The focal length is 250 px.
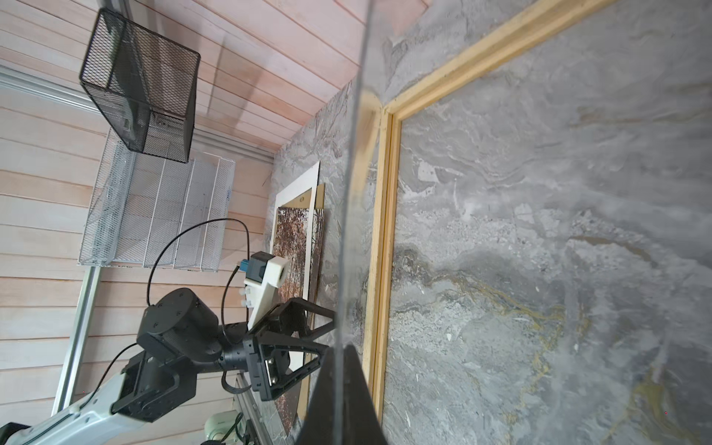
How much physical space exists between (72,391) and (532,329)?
0.995 m

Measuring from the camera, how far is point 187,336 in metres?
0.291

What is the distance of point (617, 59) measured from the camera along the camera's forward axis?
16.4cm

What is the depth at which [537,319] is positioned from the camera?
179 mm

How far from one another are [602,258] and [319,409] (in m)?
0.195

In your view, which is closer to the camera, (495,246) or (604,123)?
(604,123)

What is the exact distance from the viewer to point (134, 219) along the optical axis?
67.7 centimetres

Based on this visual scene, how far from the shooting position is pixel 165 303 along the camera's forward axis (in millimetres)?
303

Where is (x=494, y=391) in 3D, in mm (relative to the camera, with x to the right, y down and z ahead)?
(123, 127, 194)

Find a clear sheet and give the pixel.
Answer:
[350,231]

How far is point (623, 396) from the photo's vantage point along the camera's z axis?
14.0cm

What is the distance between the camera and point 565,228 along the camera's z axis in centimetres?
17.3

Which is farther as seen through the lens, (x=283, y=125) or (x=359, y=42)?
(x=283, y=125)

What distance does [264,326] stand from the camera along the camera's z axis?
0.323 m

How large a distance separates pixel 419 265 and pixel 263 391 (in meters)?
0.215

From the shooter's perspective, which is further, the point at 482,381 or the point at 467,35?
the point at 467,35

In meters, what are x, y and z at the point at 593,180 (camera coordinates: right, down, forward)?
(0.170, -0.023, 0.165)

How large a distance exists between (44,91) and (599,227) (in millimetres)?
1090
